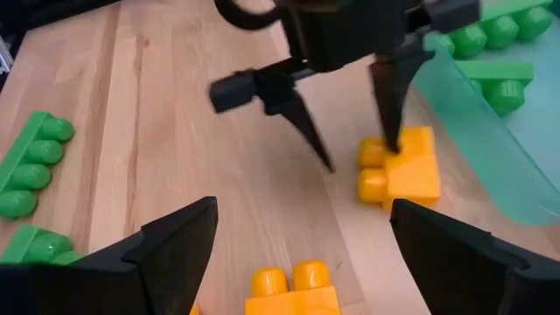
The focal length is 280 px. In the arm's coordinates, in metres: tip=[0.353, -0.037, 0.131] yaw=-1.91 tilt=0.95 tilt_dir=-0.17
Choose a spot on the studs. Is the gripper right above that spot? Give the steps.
Studs: at (374, 157)
Where the gripper would land: (334, 273)
Gap right in the picture: about 0.043 m
Gap up in the picture: about 0.084 m
Picture right, in the arm's axes = (cos(yaw), sin(yaw)) = (cos(-1.91), sin(-1.91)) = (-0.333, -0.943)
Picture up, in the arm's axes = (-sin(yaw), cos(yaw)) = (0.943, -0.333)
Move = gap right * picture right + gap up * picture up = 0.043 * (-0.333, -0.943) + 0.084 * (0.943, -0.333) = (0.065, -0.069) m
Target = tip + move = (0.353, -0.037) + (0.065, -0.069) = (0.418, -0.106) m
Length of the move = sqrt(0.065^2 + (-0.069)^2) = 0.095 m
Lined up (within 0.02 m)? 0.095 >= 0.02, so no
